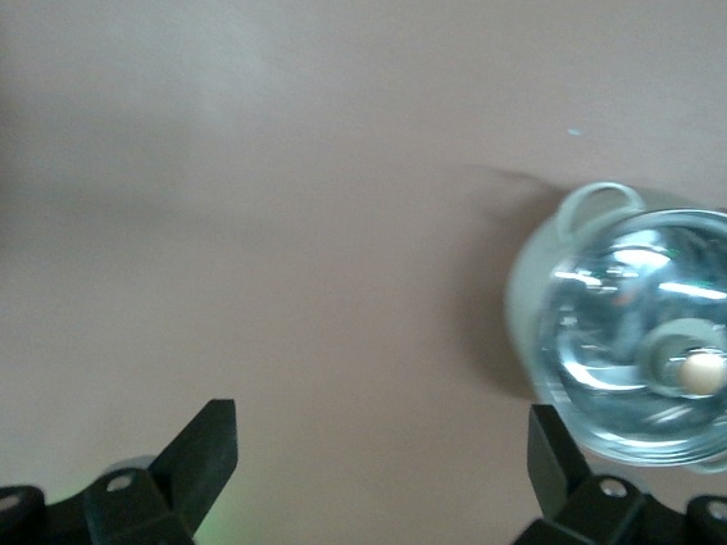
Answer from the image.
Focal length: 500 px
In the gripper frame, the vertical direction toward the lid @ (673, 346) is down.
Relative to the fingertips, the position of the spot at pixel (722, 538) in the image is lower.
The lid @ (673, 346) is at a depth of 38.8 cm.
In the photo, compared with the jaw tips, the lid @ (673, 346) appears higher.
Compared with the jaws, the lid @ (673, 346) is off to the right.
